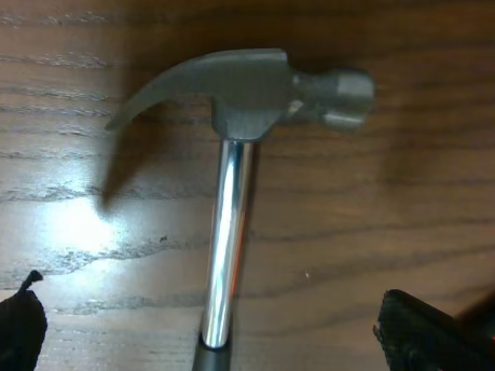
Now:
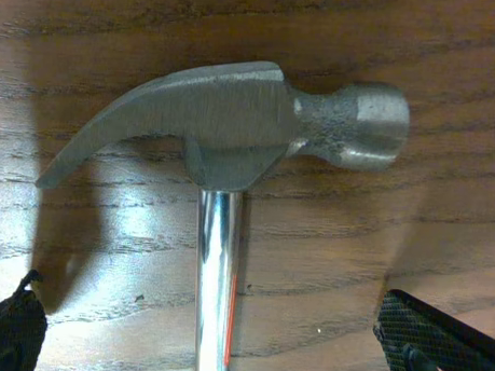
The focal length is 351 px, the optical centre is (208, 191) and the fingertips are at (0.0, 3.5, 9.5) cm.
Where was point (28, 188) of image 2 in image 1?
[86, 140]
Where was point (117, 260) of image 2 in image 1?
[148, 205]
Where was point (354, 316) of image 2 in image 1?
[336, 263]
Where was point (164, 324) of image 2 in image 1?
[181, 264]
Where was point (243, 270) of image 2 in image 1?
[249, 218]
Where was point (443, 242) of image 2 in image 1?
[406, 200]
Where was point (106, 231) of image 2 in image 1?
[143, 179]
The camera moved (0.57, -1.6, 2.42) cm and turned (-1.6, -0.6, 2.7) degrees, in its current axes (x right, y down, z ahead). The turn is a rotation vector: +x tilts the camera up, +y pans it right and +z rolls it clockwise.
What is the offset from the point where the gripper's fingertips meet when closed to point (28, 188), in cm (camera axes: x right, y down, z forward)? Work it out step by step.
Match in image 1: (86, 140)
Lens distortion: small
With the camera's turn undone = (86, 140) rotated by (1.6, 0.6, -2.7) degrees = (87, 136)
Disparity in x = 87 − 28 = 59 px
Pixels from centre = 87 − 208 = -121 px
Depth = (focal length × move right − pixels from centre × move ahead) ÷ disparity = (351 × 0.57 − (-121) × 2.42) ÷ 59 = (200.07 − (-292.82)) ÷ 59 = 492.89 ÷ 59 = 8.4 cm
Right of the camera = (x − centre x) × depth ÷ focal length = (28 − 208) × 8.4 ÷ 351 = -4.3 cm
Down from the camera = (y − centre y) × depth ÷ focal length = (188 − 191) × 8.4 ÷ 351 = -0.1 cm
From the fingertips = (right, down, depth) − fingertips = (-4.3, -0.1, 8.4) − (0.0, 3.5, 9.5) = (-4.3, -3.6, -1.1) cm
Is that point where the fingertips would close? no
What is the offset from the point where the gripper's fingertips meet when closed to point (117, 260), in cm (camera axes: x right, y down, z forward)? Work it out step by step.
Match in image 1: (148, 205)
Lens distortion: small
With the camera's turn undone = (148, 205) rotated by (1.6, 0.6, -2.7) degrees = (152, 198)
Disparity in y = 198 − 260 = -62 px
Pixels from centre = 198 − 191 = 7 px
Depth = (focal length × move down − pixels from centre × move ahead) ÷ disparity = (351 × (-1.6) − 7 × 2.42) ÷ (-62) = (-561.6 − 16.94) ÷ (-62) = -578.54 ÷ (-62) = 9.3 cm
Right of the camera = (x − centre x) × depth ÷ focal length = (117 − 208) × 9.3 ÷ 351 = -2.4 cm
Down from the camera = (y − centre y) × depth ÷ focal length = (260 − 191) × 9.3 ÷ 351 = 1.8 cm
From the fingertips = (right, down, depth) − fingertips = (-2.4, 1.8, 9.3) − (0.0, 3.5, 9.5) = (-2.4, -1.7, -0.2) cm
Is that point where the fingertips would close? maybe
